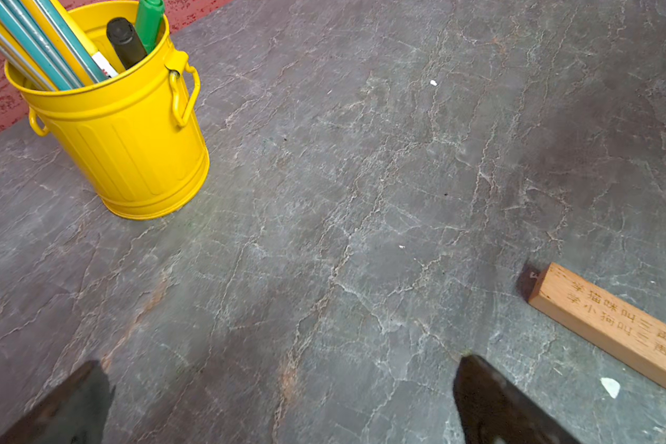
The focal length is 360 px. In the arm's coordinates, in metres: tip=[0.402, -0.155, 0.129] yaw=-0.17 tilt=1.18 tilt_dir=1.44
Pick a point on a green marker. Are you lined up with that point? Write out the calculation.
Green marker: pixel (150, 3)
Going straight down, the gripper lands at: (306, 434)
Gap right in the picture ≈ -0.076 m
Gap up in the picture ≈ 0.185 m
Picture right, in the arm's axes = (cos(yaw), sin(yaw)) = (cos(-0.17), sin(-0.17)) = (0.986, -0.169)
Picture up, in the arm's axes = (-sin(yaw), cos(yaw)) = (0.169, 0.986)
Move = gap right × picture right + gap up × picture up = -0.076 × (0.986, -0.169) + 0.185 × (0.169, 0.986) = (-0.044, 0.195) m
Target = tip + move = (0.402, -0.155) + (-0.044, 0.195) = (0.358, 0.040) m
Length of the move = √((-0.044)² + 0.195²) = 0.200 m
Lined up (within 0.02 m)? 0.200 ≥ 0.02, so no
